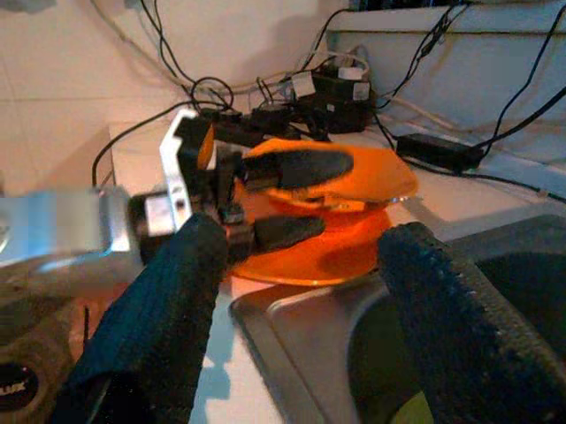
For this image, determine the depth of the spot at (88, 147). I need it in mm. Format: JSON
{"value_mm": 765}
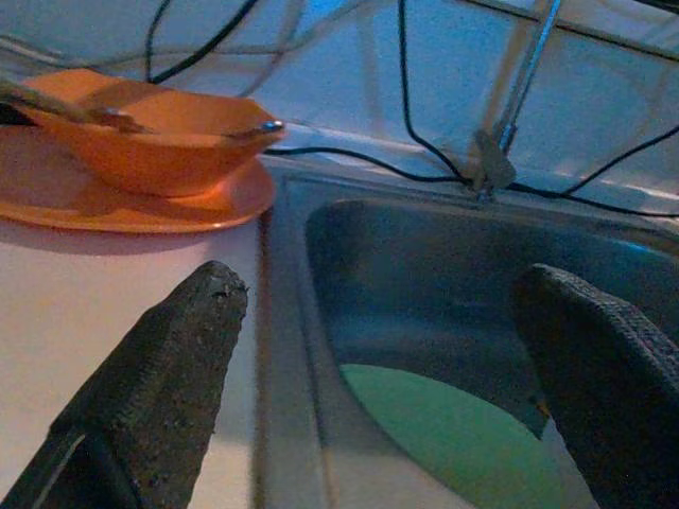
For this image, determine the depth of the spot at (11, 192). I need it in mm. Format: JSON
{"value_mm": 272}
